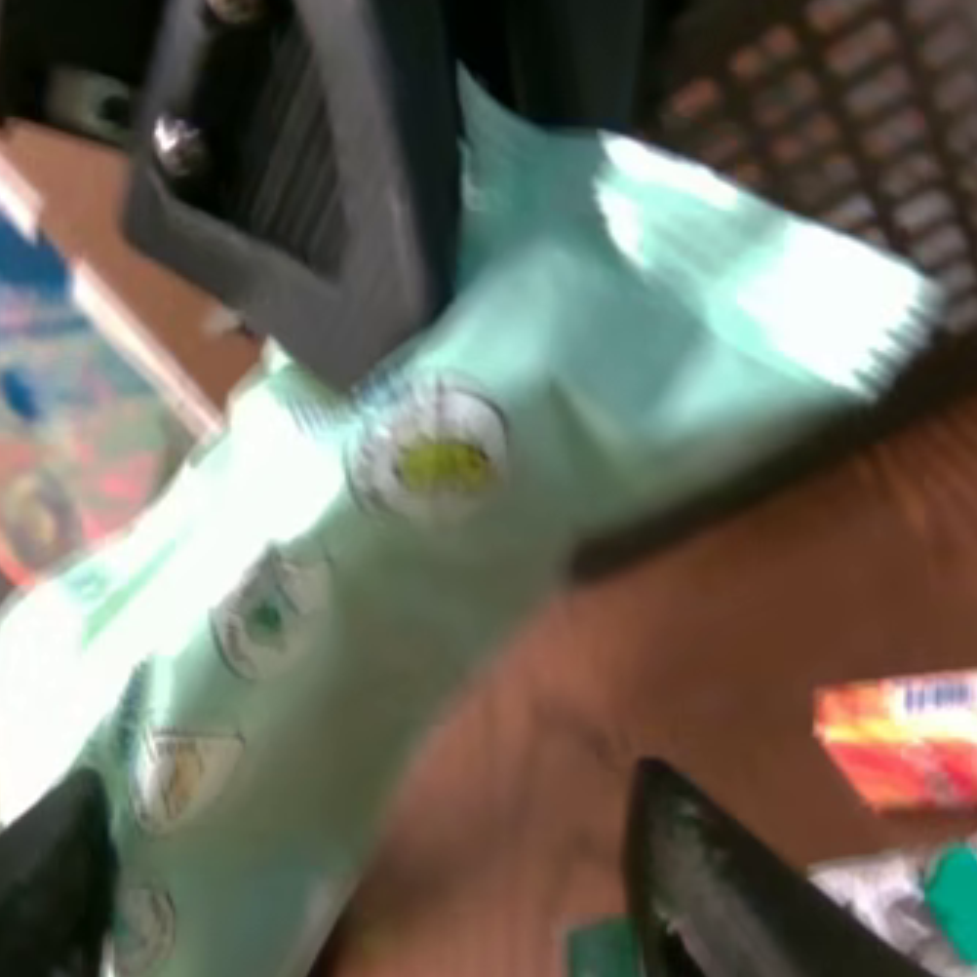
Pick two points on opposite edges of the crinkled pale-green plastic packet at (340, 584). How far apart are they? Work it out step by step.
Actual size ≈ 7.8 cm
Endpoints: (111, 826), (723, 181)
Size in pixels = √((723 − 111)² + (826 − 181)²) = 889 px
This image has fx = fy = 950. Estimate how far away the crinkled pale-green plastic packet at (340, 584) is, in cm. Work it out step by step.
Depth = focal length × actual size / size in pixels = 950 × 7.8 / 889 = 8.3 cm
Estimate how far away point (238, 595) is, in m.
0.082
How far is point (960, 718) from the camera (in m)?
0.337
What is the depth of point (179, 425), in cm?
103.4
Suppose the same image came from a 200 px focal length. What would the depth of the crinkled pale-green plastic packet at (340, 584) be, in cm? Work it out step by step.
Depth = focal length × actual size / size in pixels = 200 × 7.8 / 889 = 1.8 cm
